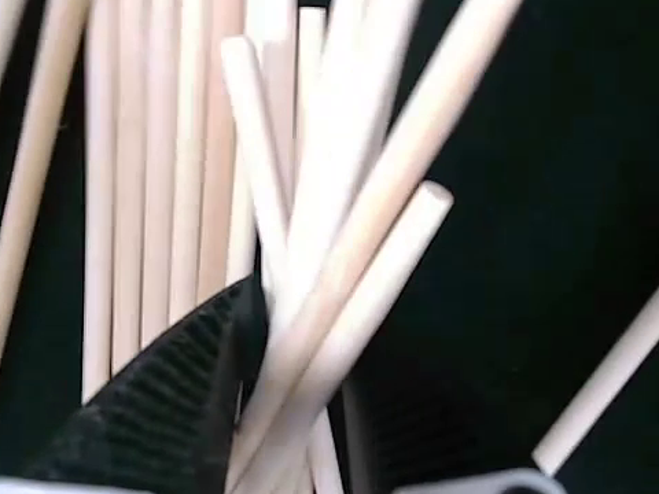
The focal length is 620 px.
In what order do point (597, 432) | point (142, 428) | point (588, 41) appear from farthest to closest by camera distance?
point (597, 432), point (588, 41), point (142, 428)

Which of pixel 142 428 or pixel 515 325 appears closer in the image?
pixel 142 428

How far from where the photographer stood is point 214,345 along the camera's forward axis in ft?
0.356

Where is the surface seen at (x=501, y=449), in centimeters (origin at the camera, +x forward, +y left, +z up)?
(8.8, -2.4, -2.8)

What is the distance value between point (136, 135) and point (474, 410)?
0.084 metres

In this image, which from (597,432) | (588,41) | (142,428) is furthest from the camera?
(597,432)

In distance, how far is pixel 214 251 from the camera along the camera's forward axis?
0.449 ft

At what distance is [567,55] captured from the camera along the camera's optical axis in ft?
0.373

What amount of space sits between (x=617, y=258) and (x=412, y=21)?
6.3 cm

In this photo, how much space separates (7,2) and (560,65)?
0.104 meters

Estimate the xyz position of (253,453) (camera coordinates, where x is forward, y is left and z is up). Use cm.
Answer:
(13.0, 1.6, -4.2)

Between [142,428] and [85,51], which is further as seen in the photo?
[85,51]

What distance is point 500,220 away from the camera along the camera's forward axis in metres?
0.125

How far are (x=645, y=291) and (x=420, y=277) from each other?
0.152ft

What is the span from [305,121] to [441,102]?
0.026 m

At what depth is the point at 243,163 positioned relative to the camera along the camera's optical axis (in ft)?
0.424

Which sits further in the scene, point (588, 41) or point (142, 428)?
point (588, 41)

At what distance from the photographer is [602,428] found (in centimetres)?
14.4

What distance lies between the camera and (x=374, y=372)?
108 mm

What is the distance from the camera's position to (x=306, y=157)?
0.385 ft

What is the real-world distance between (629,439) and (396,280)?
7.3cm

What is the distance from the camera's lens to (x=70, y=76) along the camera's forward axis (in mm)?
123

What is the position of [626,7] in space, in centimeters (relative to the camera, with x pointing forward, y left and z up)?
(11.1, -5.3, 4.3)
